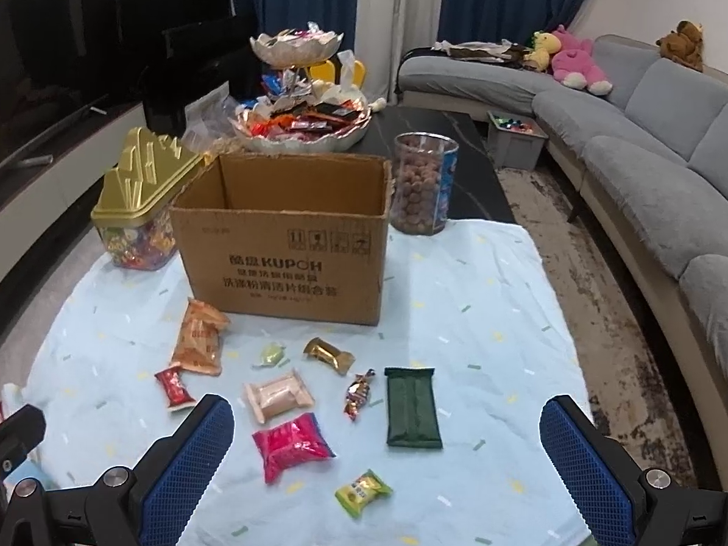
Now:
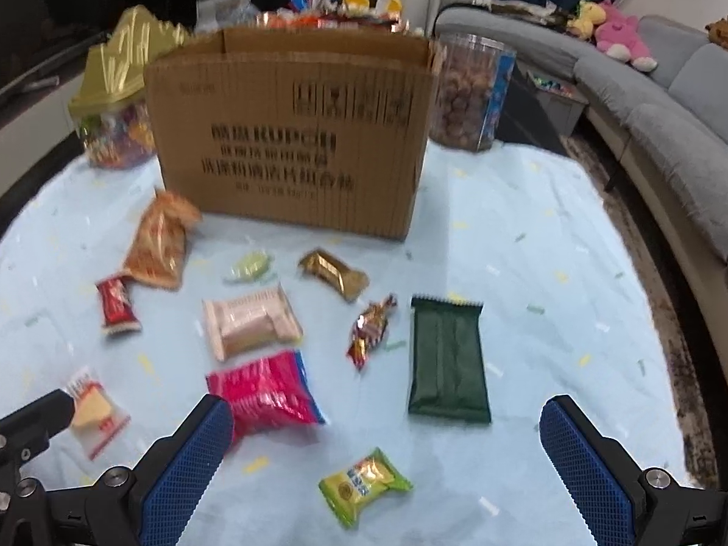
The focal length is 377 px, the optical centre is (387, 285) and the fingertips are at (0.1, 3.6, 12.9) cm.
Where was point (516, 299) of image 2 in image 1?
[460, 360]
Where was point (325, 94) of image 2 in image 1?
[310, 237]
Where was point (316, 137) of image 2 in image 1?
[307, 264]
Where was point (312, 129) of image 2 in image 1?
[304, 259]
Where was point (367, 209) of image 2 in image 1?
[348, 307]
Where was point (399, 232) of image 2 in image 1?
[373, 320]
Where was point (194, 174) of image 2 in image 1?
[217, 286]
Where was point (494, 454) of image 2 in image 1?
[446, 467]
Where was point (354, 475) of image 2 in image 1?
[356, 486]
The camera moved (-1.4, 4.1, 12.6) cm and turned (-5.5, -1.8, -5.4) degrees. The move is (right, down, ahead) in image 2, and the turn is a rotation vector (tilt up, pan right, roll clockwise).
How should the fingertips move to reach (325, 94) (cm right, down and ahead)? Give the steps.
Same point in image 1: (310, 237)
Lens distortion: too large to triangulate
Depth ≈ 22.6 cm
Right of the camera ≈ -4.1 cm
Down from the camera ≈ -12.7 cm
Offset = (right, down, depth) - fingertips = (-4.1, -12.7, 22.6) - (0.1, 3.6, 12.9) = (-4.2, -16.3, 9.7) cm
Between the fingers? no
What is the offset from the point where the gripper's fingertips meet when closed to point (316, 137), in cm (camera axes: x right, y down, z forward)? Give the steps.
Same point in image 1: (307, 264)
Lens distortion: too large to triangulate
Depth ≈ 25.3 cm
Right of the camera ≈ -5.1 cm
Down from the camera ≈ -10.7 cm
Offset = (right, down, depth) - fingertips = (-5.1, -10.7, 25.3) - (0.1, 3.6, 12.9) = (-5.2, -14.3, 12.4) cm
Between the fingers? no
